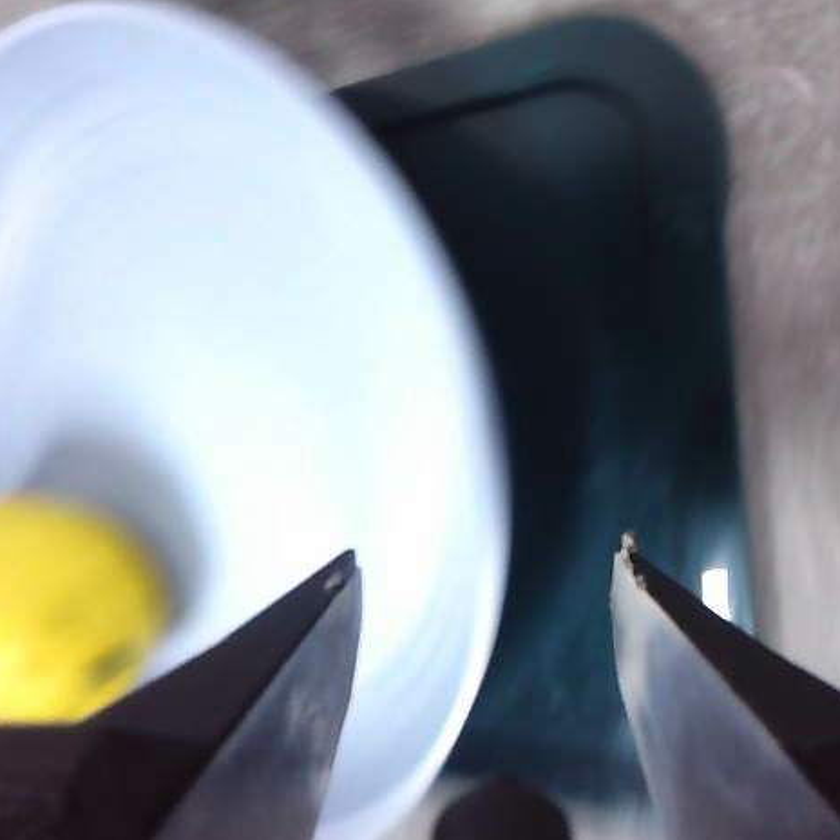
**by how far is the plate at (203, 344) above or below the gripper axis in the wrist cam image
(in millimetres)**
up 14 mm

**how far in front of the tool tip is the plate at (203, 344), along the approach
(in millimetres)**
approximately 96 mm

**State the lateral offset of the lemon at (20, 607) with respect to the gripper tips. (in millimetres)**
left 111 mm

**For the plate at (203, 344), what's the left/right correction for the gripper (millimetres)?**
left 73 mm

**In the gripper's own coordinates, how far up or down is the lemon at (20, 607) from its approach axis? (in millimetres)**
down 40 mm

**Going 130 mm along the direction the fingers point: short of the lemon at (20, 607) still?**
no

